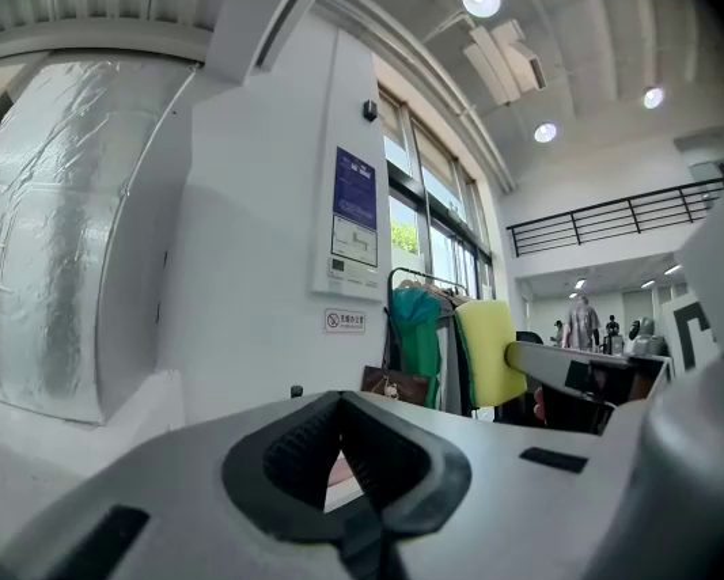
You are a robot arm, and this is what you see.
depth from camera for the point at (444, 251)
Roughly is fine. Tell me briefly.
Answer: Roughly 2.65 meters.
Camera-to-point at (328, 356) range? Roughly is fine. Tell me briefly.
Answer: Approximately 0.89 meters.
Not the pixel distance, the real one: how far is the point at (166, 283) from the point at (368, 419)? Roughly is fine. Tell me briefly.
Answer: approx 0.74 meters
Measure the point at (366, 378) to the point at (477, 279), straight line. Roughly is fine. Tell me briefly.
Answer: About 3.19 meters.
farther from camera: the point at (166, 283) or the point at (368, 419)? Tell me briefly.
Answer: The point at (166, 283) is further.
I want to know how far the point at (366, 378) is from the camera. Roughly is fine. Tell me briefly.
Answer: Its depth is about 0.99 meters.
